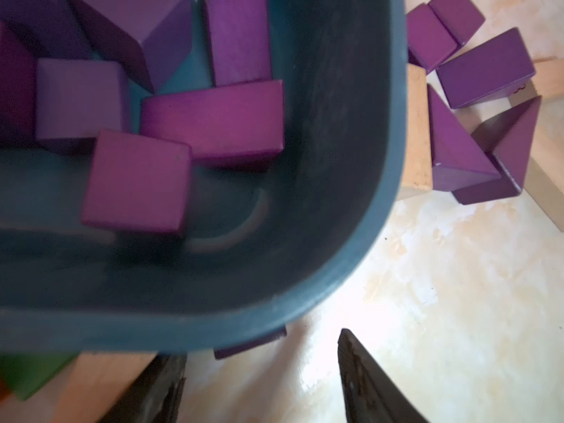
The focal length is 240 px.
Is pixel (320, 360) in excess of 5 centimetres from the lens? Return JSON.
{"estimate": true}
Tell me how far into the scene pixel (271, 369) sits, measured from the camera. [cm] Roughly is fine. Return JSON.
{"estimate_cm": 11}
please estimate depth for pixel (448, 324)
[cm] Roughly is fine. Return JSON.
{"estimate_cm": 14}
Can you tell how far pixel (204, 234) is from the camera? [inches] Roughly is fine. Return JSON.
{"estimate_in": 4}
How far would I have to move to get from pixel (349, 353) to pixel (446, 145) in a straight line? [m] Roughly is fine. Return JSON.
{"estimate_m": 0.10}
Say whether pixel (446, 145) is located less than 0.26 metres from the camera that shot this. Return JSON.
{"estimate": true}
